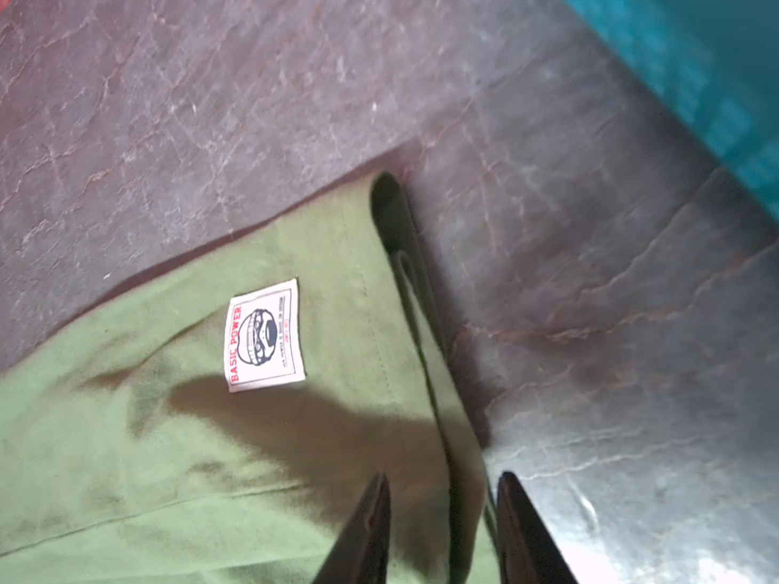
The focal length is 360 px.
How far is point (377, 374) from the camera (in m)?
0.136
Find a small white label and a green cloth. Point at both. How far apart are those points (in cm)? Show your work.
Small white label: at (260, 334), depth ≈ 15.4 cm
Green cloth: at (132, 492), depth ≈ 17.0 cm
Gap across the image ≈ 10.0 cm
Depth gap = 17.0 − 15.4 = 1.6 cm
Distance = √(gap across the image² + depth gap²) = √(10.0² + 1.6²) = 10.1 cm
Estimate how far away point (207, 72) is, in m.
0.185
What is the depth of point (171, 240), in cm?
19.6
